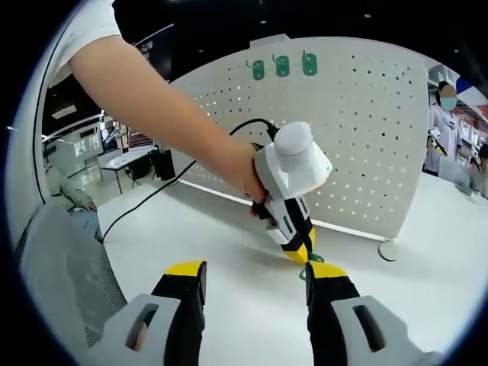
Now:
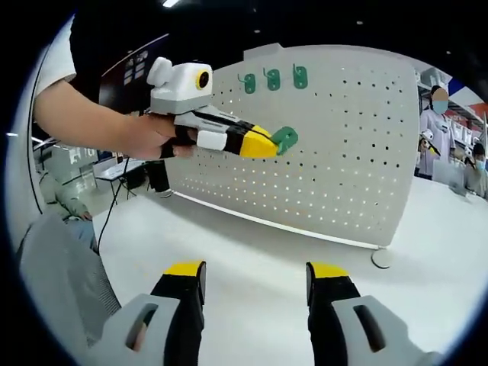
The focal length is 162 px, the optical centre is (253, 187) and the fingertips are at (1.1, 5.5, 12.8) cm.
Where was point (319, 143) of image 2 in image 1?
[329, 130]
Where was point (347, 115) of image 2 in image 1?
[357, 103]
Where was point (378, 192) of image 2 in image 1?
[387, 182]
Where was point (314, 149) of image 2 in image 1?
[323, 136]
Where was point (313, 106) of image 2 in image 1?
[322, 93]
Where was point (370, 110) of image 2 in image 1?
[380, 99]
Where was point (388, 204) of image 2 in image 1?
[396, 195]
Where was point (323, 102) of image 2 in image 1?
[333, 89]
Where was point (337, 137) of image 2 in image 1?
[346, 125]
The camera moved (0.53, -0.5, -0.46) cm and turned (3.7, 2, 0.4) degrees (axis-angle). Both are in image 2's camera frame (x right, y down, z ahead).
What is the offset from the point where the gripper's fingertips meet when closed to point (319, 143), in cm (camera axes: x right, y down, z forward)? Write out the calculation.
In image 1: (329, 130)
Lens distortion: too large to triangulate
Depth by eye ≈ 25.7 cm
Right of the camera ≈ 11.6 cm
Down from the camera ≈ -7.6 cm
From the fingertips = (right, down, depth) - fingertips = (11.6, -7.6, 25.7) - (1.1, 5.5, 12.8) = (10.5, -13.1, 12.9) cm
Would the fingertips close on that exact spot? no
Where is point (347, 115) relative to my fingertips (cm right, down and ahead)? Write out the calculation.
In image 1: (357, 103)
Lens distortion: too large to triangulate
Depth by eye ≈ 21.4 cm
Right of the camera ≈ 15.4 cm
Down from the camera ≈ -11.8 cm
From the fingertips = (right, down, depth) - fingertips = (15.4, -11.8, 21.4) - (1.1, 5.5, 12.8) = (14.3, -17.3, 8.6) cm
Would the fingertips close on that exact spot? no
